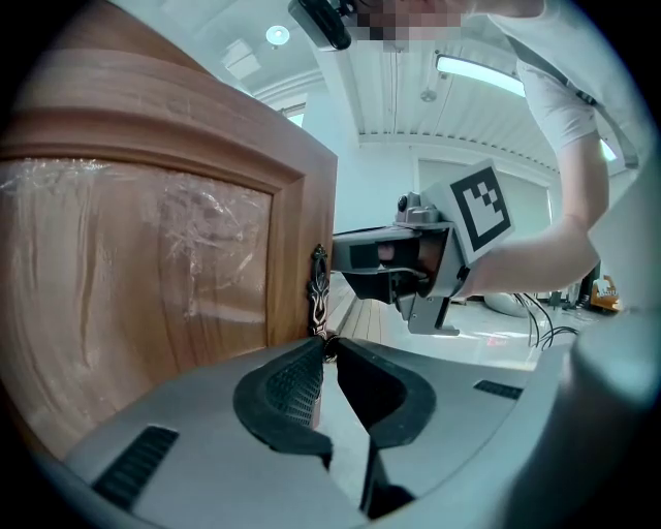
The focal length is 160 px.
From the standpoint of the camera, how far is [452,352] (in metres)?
0.895

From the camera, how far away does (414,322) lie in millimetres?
147

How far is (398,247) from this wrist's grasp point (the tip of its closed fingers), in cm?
8.9

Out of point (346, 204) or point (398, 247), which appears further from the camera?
point (346, 204)

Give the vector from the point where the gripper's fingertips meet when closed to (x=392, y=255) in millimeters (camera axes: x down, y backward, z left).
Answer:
(-58, -28, -50)

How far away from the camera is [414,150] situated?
2479 mm

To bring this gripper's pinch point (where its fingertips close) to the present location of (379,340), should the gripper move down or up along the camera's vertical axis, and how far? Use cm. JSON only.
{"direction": "down", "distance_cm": 46.1}

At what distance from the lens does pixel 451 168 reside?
2.405 m

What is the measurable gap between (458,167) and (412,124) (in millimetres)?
1270

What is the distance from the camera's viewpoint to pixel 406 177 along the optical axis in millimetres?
2557

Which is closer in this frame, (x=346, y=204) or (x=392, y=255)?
(x=392, y=255)

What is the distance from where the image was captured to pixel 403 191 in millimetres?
2586

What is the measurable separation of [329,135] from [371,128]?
0.923 metres

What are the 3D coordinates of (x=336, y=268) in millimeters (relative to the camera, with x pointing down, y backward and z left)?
(7, -154, -6)

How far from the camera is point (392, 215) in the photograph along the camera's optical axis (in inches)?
104.23

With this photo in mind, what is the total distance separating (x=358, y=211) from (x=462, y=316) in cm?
232.9

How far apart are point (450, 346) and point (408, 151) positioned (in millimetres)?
3274

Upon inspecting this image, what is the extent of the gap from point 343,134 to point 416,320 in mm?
3817

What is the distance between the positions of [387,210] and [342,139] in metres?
1.806

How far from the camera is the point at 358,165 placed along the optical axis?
275.4 cm

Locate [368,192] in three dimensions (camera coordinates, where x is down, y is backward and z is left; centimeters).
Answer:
(-127.5, -273.8, -70.8)

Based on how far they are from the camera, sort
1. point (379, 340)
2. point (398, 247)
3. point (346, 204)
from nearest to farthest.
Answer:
1. point (398, 247)
2. point (379, 340)
3. point (346, 204)

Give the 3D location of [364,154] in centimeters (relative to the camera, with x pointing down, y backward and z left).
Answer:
(-211.3, -271.8, -67.1)

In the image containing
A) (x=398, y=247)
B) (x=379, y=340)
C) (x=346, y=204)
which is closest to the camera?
(x=398, y=247)

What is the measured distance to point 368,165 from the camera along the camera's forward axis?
271.2cm
